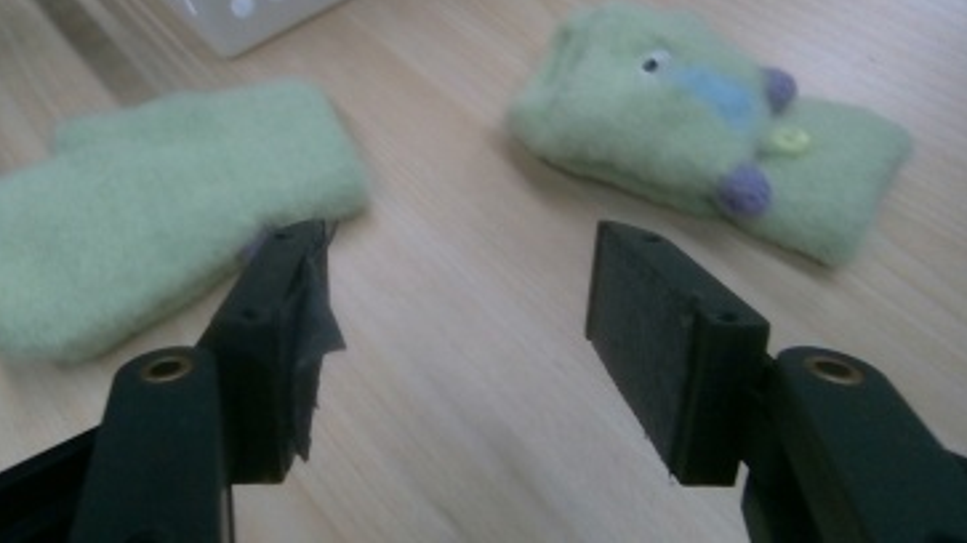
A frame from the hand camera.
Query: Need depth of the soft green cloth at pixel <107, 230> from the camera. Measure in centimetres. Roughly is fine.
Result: 16cm
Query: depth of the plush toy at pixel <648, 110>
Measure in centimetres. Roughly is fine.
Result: 17cm
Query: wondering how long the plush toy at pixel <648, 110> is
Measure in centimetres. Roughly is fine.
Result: 11cm
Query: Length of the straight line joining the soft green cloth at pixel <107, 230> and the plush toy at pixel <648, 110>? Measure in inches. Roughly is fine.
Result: 6in
